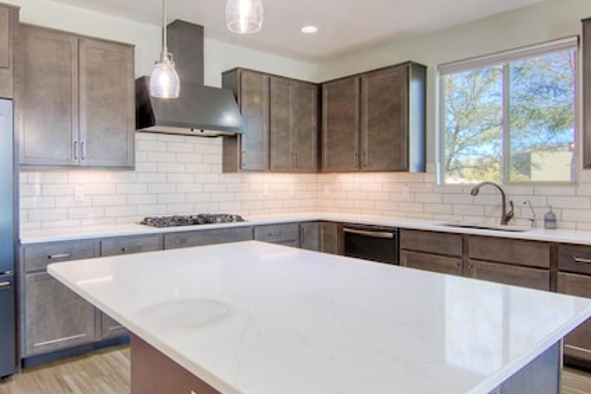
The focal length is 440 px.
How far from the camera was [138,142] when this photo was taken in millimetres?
3844

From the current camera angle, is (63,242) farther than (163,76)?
Yes

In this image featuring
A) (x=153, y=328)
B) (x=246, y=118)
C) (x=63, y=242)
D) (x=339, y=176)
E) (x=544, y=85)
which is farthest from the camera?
(x=339, y=176)

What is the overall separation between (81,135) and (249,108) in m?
1.64

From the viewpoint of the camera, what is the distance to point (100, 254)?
10.4 feet

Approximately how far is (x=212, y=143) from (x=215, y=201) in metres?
0.59

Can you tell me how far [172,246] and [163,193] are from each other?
2.47 feet

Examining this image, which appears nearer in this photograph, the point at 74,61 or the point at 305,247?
the point at 74,61

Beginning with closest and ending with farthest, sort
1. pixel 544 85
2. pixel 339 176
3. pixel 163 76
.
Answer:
pixel 163 76, pixel 544 85, pixel 339 176

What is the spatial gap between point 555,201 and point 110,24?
3.92 meters

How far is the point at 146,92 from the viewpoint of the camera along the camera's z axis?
3533 mm

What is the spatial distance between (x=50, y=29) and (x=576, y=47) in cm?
393

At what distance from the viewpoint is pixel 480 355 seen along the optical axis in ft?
3.28

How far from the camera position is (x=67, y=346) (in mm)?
3039

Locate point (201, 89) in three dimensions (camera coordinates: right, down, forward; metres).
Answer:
(-0.85, -0.97, 3.85)

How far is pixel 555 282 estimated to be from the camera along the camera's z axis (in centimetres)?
309

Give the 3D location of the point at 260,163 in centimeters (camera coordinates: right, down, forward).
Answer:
(-37, -35, 445)

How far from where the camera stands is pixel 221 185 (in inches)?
177

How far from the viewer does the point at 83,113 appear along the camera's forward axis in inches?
128

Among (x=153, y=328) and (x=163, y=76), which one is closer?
(x=153, y=328)

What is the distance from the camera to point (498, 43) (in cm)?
379

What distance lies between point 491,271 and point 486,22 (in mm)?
2133

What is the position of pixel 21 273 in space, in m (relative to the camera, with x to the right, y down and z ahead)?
(-1.81, 0.51, 2.82)
